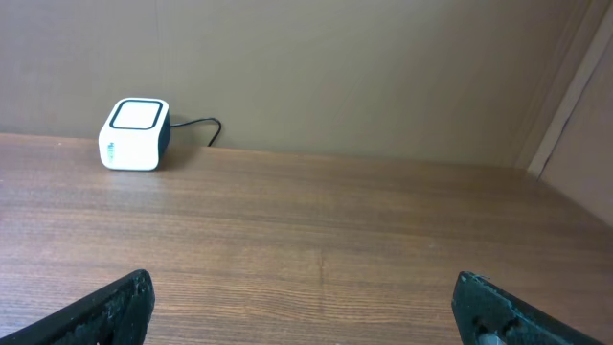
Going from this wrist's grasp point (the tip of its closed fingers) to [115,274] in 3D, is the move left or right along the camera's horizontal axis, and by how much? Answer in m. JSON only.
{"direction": "left", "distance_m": 0.192}

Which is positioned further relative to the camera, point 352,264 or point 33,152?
point 33,152

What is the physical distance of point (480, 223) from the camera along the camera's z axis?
470mm

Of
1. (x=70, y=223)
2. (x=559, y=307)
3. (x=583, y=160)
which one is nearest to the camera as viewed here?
(x=559, y=307)

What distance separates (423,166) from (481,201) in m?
0.139

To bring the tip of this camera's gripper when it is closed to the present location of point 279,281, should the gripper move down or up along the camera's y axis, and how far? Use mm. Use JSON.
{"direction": "down", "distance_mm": 82}

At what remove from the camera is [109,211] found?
15.95 inches

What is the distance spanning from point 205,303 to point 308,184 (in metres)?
0.273

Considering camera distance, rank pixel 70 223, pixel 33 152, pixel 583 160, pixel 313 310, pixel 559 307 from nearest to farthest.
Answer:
pixel 313 310 < pixel 559 307 < pixel 70 223 < pixel 33 152 < pixel 583 160

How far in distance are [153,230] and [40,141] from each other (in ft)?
1.244

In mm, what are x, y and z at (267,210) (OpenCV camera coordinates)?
(-51, 55, 445)

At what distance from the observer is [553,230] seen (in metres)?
0.477

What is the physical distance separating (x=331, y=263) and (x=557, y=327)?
0.310 m

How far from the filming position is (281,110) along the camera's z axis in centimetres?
61.2

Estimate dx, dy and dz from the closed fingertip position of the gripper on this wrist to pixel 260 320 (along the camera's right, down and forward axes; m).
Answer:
(-0.040, 0.102, 0.190)

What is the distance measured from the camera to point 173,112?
60.7 centimetres

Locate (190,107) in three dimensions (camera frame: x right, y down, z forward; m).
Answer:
(-0.221, -0.124, 0.604)

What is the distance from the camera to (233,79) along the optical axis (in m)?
0.583

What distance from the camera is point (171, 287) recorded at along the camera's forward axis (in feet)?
1.007

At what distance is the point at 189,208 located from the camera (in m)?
0.429

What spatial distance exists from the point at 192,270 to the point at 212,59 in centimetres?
39.4

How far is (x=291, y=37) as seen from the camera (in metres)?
0.556

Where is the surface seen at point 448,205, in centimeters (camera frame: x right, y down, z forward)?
(23.9, 5.6, 51.0)

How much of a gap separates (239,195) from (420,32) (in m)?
0.429

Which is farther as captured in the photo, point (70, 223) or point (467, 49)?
point (467, 49)

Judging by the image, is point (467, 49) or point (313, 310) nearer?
point (313, 310)

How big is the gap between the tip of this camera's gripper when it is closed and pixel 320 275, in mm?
261
